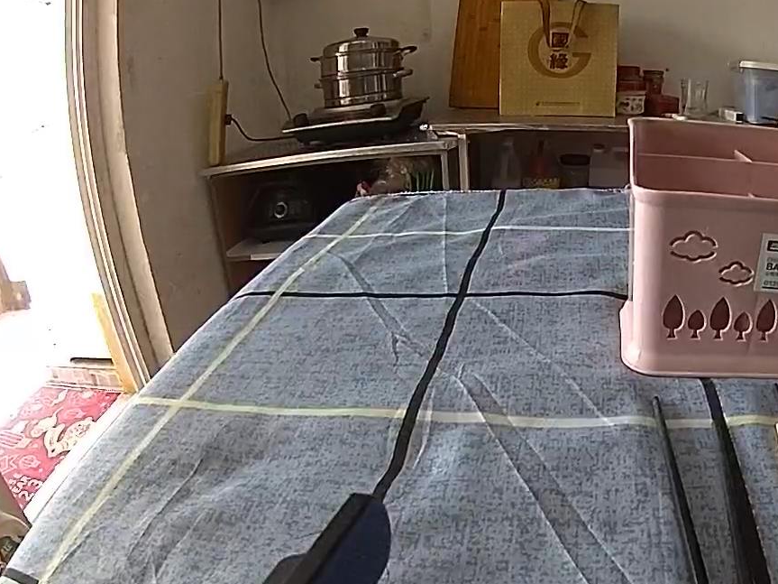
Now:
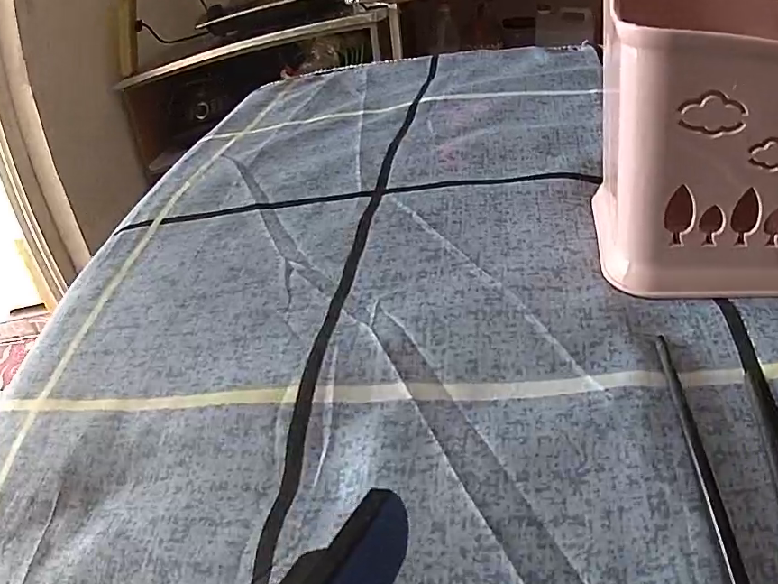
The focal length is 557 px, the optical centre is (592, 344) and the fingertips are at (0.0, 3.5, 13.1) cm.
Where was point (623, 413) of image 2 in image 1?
[624, 438]
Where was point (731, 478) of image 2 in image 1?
[693, 479]
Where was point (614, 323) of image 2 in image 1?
[625, 388]
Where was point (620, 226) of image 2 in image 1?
[634, 325]
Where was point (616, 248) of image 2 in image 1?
[631, 341]
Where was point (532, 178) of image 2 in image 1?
[577, 293]
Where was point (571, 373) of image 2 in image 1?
[593, 415]
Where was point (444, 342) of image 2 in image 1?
[510, 391]
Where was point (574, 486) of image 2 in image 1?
[588, 476]
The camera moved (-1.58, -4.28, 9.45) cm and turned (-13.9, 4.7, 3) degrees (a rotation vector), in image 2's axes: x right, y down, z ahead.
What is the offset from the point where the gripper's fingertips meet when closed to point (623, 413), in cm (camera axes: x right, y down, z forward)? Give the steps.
Same point in image 1: (624, 438)
Lens distortion: small
With the camera's turn undone = (624, 438) rotated by (13.9, -4.7, -3) degrees = (579, 301)
Parallax in y = 301 - 413 = -112 px
Pixels from centre = 301 - 344 = -43 px
Depth = (focal length * move down - pixels from centre * move ahead) / parallax = (557 * (-4.28) - (-43) * 9.45) / (-112) = (-2383.96 - (-406.35)) / (-112) = -1977.61 / (-112) = 17.7 cm
Right of the camera = (x - centre x) * depth / focal length = (623 - 592) * 17.7 / 557 = 1.0 cm
Down from the camera = (y - centre y) * depth / focal length = (413 - 344) * 17.7 / 557 = 2.2 cm
Offset = (right, down, depth) - fingertips = (1.0, 2.2, 17.7) - (0.0, 3.5, 13.1) = (1.0, -1.3, 4.6) cm
Would closing now pinch that exact spot? no
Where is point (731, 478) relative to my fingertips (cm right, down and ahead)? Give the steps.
Same point in image 1: (693, 479)
Lens distortion: small
With the camera's turn undone = (693, 479) rotated by (13.9, -4.7, -3) degrees = (647, 337)
Parallax in y = 337 - 478 = -141 px
Pixels from centre = 337 - 344 = -7 px
Depth = (focal length * move down - pixels from centre * move ahead) / parallax = (557 * (-4.28) - (-7) * 9.45) / (-141) = (-2383.96 - (-66.15)) / (-141) = -2317.81 / (-141) = 16.4 cm
Right of the camera ~ 4.3 cm
Down from the camera ~ 4.1 cm
Offset = (right, down, depth) - fingertips = (4.3, 4.1, 16.4) - (0.0, 3.5, 13.1) = (4.3, 0.6, 3.3) cm
Would closing now pinch that exact spot? no
